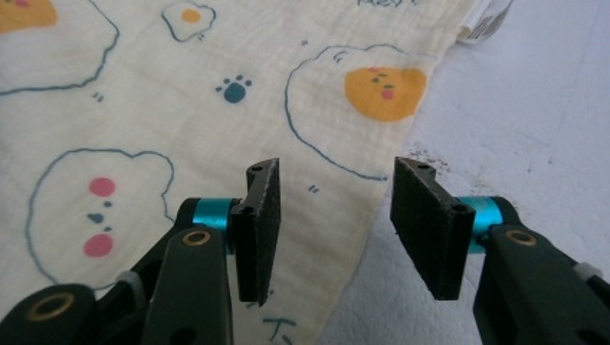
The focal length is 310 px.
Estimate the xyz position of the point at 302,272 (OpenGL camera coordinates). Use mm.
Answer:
(-1, -34, -106)

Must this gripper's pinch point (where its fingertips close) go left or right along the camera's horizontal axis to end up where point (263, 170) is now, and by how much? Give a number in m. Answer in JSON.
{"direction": "left", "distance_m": 0.021}

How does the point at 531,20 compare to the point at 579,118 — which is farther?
the point at 531,20

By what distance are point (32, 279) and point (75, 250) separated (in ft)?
0.055

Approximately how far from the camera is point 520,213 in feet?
0.382

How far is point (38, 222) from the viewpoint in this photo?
10.9cm

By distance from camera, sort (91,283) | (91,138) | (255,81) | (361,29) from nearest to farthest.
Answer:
(91,283), (91,138), (255,81), (361,29)

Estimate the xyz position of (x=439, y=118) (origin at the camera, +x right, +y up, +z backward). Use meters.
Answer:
(0.059, 0.023, -0.136)

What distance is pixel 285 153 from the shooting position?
11.2cm

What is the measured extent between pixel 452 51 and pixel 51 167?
17.7 cm

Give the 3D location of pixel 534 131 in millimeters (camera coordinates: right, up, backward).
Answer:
(99, 17, -134)

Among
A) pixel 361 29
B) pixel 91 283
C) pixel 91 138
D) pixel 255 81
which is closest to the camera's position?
pixel 91 283

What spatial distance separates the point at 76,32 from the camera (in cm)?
14.6

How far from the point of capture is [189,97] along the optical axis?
0.124 meters

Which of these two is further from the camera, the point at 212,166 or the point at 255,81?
the point at 255,81

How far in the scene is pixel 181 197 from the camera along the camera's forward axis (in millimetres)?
99

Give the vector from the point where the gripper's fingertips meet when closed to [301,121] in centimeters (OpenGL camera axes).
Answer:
(-1.0, 2.7, -1.7)

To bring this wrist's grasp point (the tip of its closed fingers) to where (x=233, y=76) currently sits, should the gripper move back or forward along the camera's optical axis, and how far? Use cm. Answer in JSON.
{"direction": "forward", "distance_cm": 1.9}

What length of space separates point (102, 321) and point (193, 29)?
0.137 metres

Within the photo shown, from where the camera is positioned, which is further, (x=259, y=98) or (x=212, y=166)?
(x=259, y=98)

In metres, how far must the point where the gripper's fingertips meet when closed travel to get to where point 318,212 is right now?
0.010

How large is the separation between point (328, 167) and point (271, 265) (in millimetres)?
52

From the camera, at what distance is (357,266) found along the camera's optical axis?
0.107 metres

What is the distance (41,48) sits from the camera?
13.6 cm

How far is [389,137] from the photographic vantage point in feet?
0.423

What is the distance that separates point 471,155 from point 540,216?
0.033 metres

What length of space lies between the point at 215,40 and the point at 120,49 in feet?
0.140
